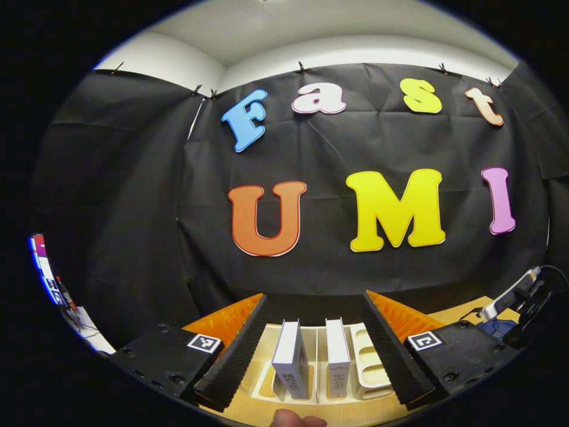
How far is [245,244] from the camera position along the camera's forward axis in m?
0.666

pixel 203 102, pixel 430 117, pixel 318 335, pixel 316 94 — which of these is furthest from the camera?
pixel 203 102

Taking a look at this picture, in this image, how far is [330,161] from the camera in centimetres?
58.1

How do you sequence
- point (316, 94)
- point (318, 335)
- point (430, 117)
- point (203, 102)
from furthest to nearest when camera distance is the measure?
point (203, 102) → point (316, 94) → point (430, 117) → point (318, 335)

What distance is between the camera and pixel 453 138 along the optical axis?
0.418 meters

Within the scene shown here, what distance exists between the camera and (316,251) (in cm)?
58.2

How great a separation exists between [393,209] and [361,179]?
148mm

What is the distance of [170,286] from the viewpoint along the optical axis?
2.092ft

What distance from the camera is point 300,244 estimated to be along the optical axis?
23.65 inches

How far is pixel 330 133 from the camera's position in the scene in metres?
0.588

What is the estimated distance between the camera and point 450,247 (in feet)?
1.407

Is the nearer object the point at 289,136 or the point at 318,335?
the point at 318,335

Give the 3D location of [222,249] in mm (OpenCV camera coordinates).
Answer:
(-247, 159, 697)

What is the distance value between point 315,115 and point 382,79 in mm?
372

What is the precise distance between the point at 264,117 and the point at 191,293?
91.9 cm

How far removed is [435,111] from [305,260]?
812 millimetres

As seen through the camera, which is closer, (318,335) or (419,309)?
(318,335)

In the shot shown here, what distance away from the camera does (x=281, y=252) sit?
2.033 ft

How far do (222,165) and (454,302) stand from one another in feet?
3.799

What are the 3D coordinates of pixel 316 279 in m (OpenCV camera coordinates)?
(0.100, 0.245, 0.577)

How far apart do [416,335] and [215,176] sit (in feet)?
2.651

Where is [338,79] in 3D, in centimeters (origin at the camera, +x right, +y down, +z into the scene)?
(20.1, -67.9, 60.2)

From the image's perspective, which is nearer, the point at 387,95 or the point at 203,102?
the point at 387,95
